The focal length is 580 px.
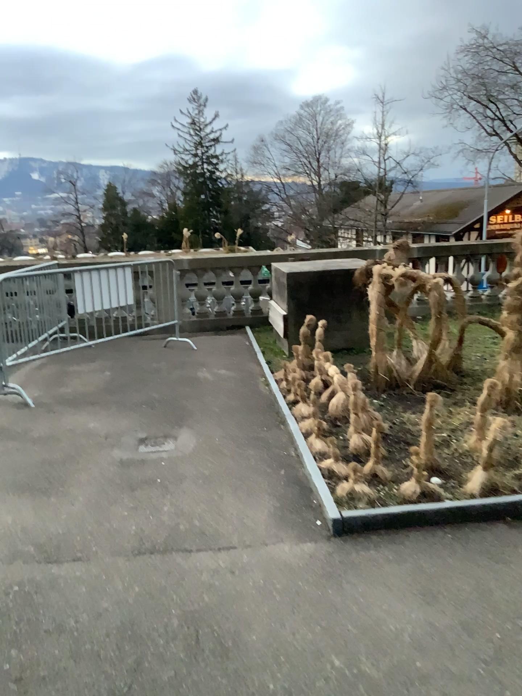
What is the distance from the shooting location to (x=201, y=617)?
2260 millimetres

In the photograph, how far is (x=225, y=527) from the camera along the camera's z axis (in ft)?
9.64

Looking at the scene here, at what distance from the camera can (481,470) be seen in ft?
10.3

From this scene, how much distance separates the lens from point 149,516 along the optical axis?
306cm

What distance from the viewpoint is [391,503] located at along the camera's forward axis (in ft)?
9.68

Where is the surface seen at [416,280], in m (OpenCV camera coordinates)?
(1.32, -0.51, 4.88)

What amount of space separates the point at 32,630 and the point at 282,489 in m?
1.54

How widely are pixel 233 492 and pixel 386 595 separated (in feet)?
3.92

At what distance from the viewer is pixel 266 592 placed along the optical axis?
2.40 m

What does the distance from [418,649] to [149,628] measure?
39.2 inches

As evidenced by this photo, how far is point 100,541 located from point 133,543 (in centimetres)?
17

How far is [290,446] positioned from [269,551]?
4.29 feet

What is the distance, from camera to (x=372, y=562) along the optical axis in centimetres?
257

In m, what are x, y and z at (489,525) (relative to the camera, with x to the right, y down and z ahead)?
(1.13, 0.90, 2.84)

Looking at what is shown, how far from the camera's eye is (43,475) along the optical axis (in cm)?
363

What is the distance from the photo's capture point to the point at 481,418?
346cm

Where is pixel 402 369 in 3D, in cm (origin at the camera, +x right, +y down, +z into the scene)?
(119, 25, 484)

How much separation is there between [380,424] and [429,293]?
135 cm
